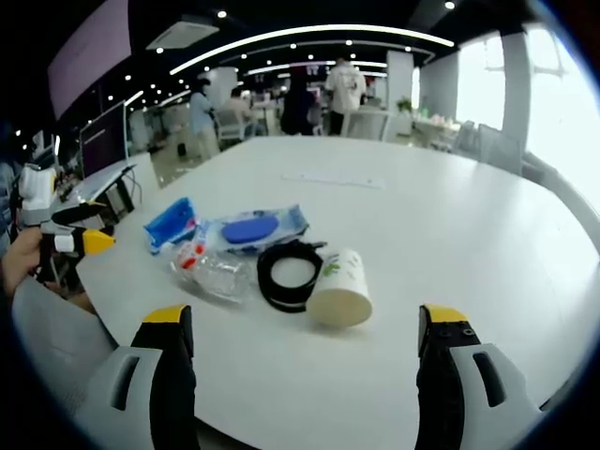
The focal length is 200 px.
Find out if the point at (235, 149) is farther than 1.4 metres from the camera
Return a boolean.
false

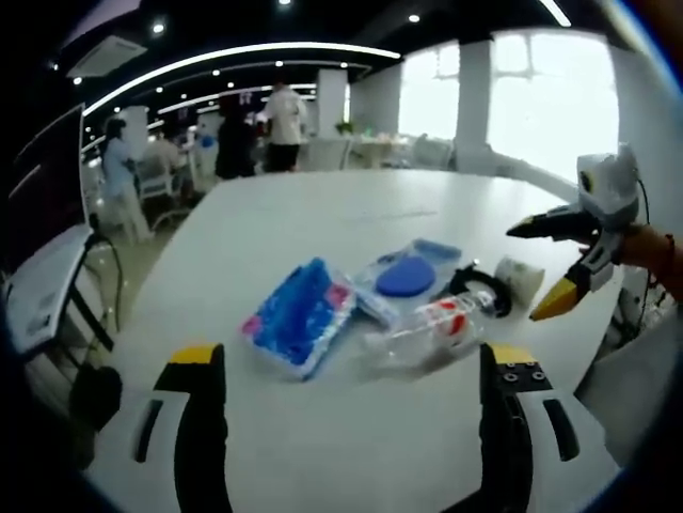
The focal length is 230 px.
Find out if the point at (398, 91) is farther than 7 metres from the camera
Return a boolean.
false

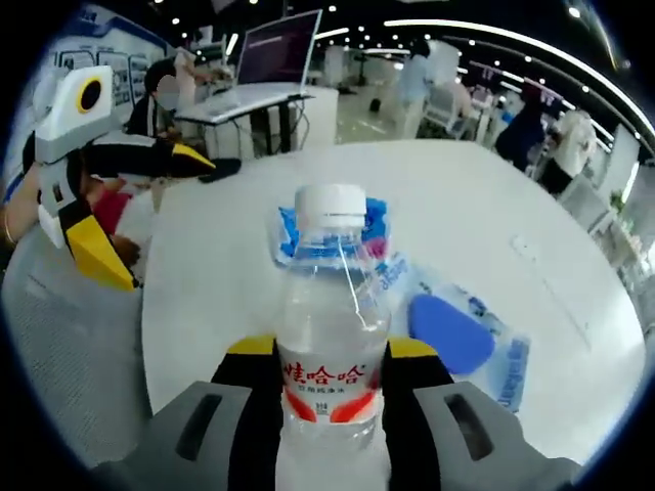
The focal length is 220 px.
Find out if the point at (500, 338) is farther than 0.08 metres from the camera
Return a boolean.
true

